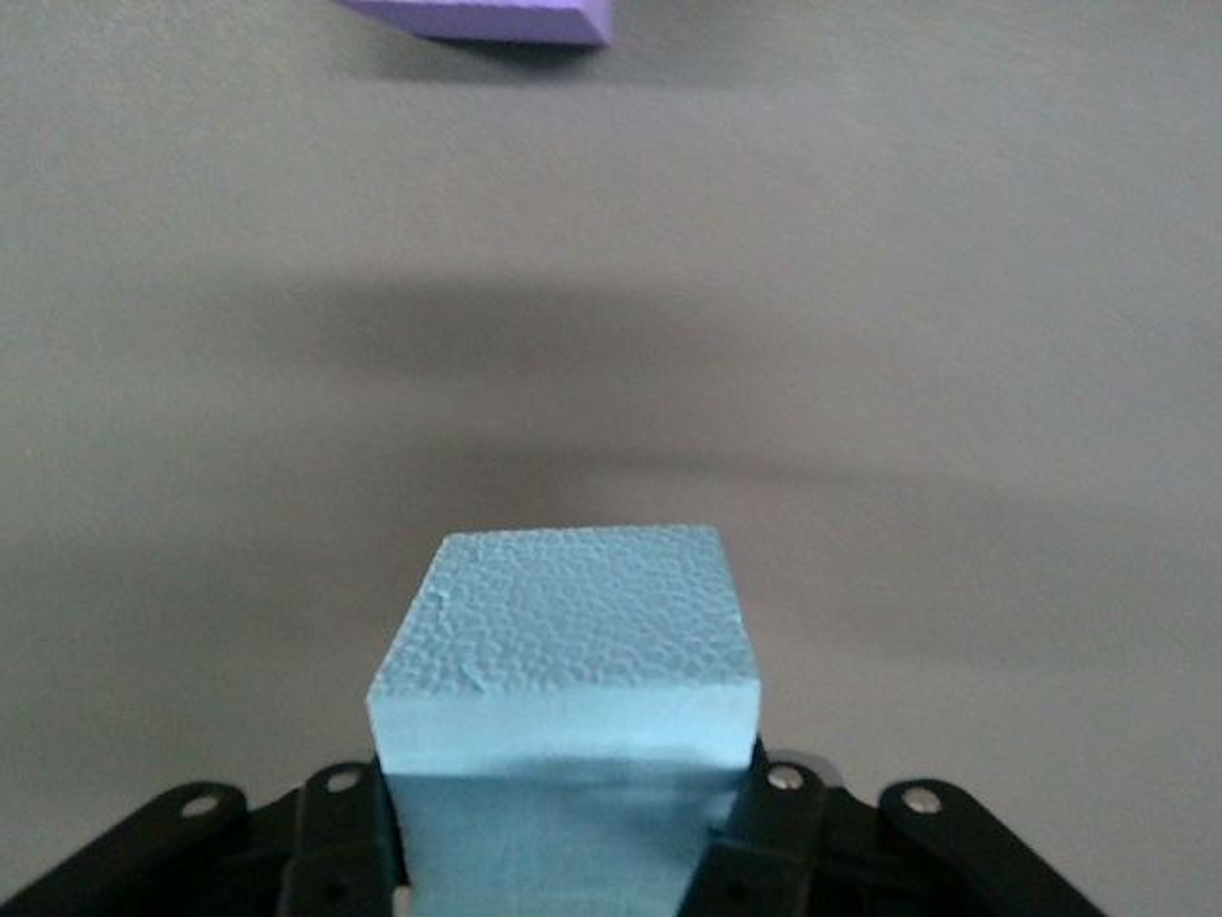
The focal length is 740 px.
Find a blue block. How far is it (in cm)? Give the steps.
Location: (566, 688)
Edges: (371, 721), (757, 721)
Apparent span = 757 - 371 = 386 px
Real span ~ 5.7 cm
Depth = focal length * real span / apparent span = 740 * 5.7 / 386 = 10.9 cm
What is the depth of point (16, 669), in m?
0.328
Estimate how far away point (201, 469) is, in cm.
28.0
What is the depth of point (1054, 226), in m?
0.220
